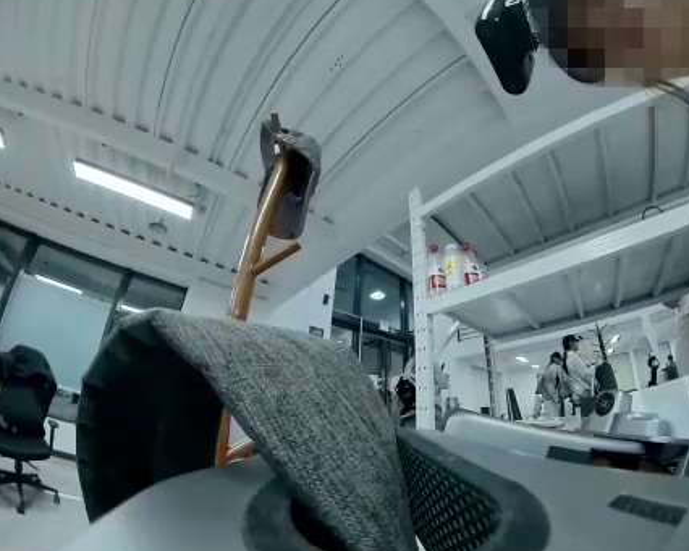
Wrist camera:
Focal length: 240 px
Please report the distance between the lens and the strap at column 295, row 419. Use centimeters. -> 6.8cm
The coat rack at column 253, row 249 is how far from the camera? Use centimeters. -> 41.9cm
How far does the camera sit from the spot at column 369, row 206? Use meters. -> 2.399m
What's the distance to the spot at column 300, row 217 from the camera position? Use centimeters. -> 53.4cm
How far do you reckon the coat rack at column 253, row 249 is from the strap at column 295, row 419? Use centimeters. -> 38.8cm
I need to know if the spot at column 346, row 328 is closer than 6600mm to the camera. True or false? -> true
